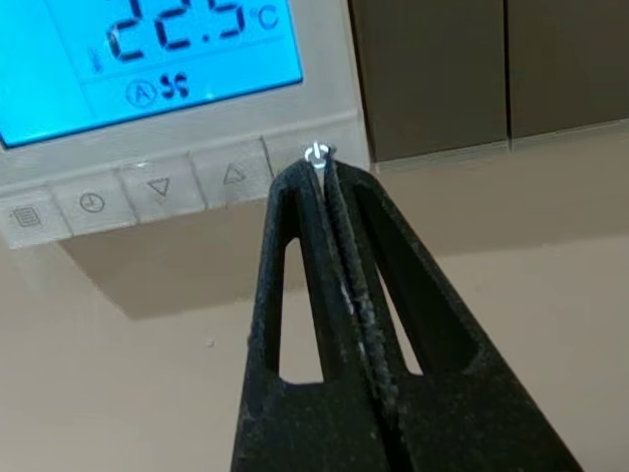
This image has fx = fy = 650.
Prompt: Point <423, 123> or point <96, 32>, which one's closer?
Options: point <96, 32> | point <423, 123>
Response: point <96, 32>

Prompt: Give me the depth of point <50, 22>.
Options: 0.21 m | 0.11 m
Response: 0.11 m

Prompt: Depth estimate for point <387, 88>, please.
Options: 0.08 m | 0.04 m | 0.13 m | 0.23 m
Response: 0.13 m

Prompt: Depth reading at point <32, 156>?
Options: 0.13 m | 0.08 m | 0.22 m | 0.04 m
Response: 0.13 m

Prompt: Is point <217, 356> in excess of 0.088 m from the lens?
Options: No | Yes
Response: Yes

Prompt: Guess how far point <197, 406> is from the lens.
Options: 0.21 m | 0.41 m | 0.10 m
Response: 0.21 m

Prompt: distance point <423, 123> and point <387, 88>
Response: 0.01 m.

